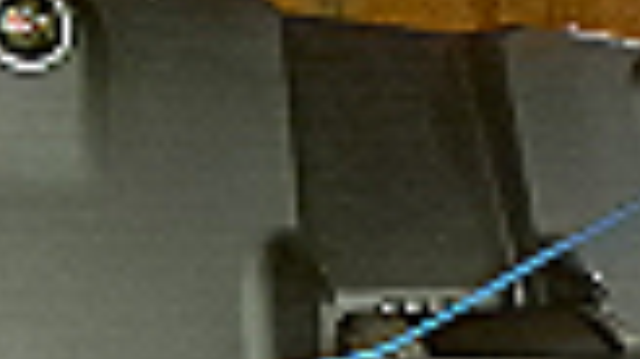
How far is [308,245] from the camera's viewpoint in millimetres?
439

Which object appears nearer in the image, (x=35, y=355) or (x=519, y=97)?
(x=35, y=355)

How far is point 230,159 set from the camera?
1.467ft

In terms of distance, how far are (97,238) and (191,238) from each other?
5.5 centimetres

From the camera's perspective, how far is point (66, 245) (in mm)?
400

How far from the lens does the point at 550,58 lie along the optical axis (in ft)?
2.02

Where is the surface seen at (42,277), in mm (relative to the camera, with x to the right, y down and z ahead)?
(-157, 56, 391)

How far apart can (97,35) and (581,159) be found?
14.95 inches

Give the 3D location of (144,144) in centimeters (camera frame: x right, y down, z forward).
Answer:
(-10.9, -2.1, 43.5)

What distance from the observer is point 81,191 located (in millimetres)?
414

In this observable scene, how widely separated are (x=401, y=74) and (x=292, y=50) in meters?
0.10

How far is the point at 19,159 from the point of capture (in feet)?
1.34

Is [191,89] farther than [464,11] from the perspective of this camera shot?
No

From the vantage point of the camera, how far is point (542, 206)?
1.810 ft

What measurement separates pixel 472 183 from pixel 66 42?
31.6 centimetres

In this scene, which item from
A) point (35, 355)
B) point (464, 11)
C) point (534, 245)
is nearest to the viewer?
point (35, 355)

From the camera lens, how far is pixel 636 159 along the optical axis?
59.7 cm

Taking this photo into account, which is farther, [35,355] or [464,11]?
[464,11]

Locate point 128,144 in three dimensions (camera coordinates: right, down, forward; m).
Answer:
(-0.118, -0.021, 0.432)

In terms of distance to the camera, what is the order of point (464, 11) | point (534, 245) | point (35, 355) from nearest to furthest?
point (35, 355) < point (534, 245) < point (464, 11)

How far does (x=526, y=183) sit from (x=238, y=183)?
0.23 metres

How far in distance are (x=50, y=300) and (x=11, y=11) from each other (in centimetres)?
17.6

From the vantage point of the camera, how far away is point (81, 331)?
0.39 metres
